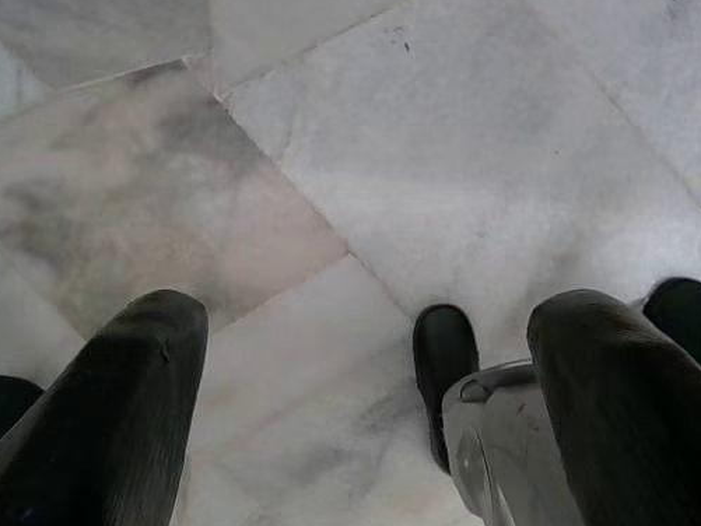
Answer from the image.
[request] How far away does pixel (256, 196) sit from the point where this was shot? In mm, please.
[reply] 641 mm
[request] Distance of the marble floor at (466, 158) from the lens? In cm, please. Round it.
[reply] 63 cm
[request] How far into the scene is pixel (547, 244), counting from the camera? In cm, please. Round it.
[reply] 64 cm
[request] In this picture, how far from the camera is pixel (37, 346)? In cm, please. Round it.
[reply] 66 cm
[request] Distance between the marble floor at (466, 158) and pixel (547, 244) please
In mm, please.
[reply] 130 mm
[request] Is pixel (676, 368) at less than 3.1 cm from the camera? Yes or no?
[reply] No
